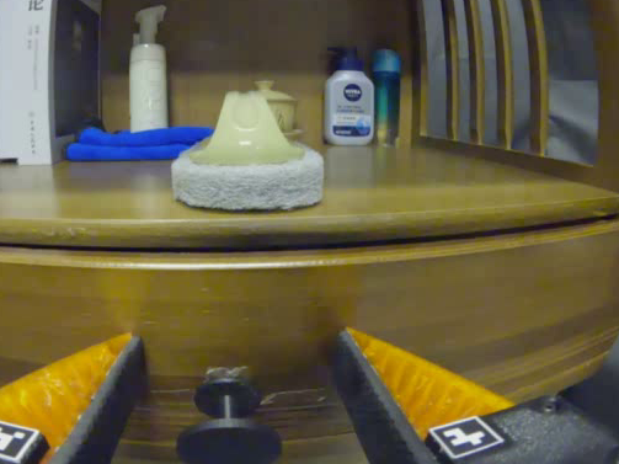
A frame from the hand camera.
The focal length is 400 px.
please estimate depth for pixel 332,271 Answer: Somewhere near 14.6 centimetres.
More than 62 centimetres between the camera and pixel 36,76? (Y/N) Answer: N.
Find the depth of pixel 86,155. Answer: I'd estimate 30.5 centimetres.
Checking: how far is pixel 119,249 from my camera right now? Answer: 14.4 centimetres, roughly.
